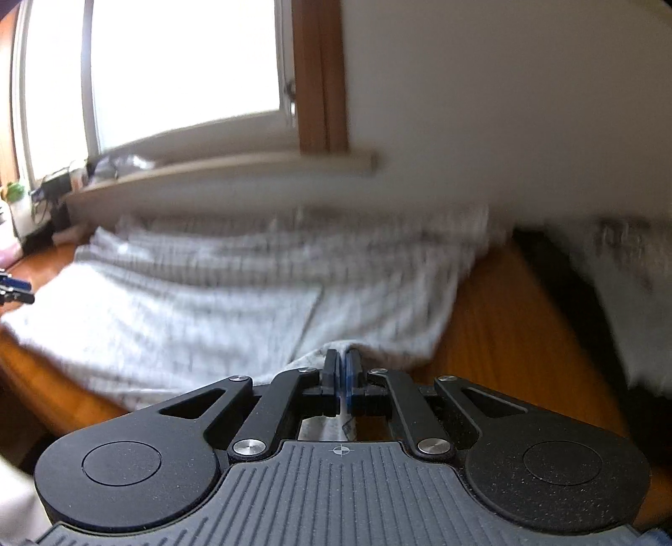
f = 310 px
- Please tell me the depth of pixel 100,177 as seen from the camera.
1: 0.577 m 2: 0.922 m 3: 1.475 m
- 1
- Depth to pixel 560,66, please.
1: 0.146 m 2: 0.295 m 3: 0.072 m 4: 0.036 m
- 2
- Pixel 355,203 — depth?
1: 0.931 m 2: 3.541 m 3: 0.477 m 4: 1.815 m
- 3
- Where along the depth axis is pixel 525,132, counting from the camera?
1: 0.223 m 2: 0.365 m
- 2
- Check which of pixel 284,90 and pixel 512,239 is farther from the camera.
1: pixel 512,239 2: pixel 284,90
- 2
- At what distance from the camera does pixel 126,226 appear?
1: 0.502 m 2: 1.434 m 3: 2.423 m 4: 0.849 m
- 1
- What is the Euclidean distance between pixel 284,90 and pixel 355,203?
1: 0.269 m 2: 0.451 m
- 1
